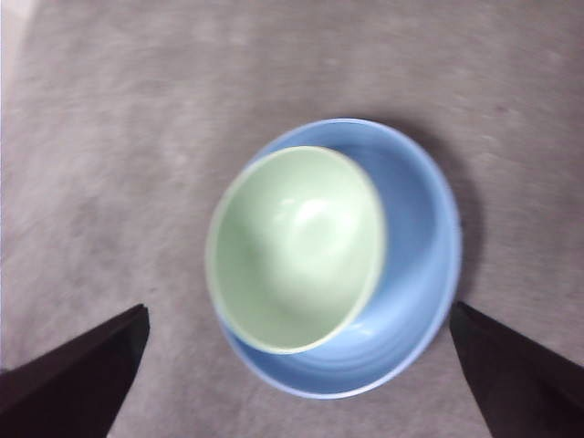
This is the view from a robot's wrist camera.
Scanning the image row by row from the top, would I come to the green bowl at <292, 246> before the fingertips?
yes
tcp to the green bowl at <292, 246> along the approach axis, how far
20.1 centimeters
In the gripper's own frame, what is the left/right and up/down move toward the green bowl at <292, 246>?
0.6 centimeters left, 7.2 centimeters down
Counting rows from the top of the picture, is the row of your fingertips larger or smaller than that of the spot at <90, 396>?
smaller
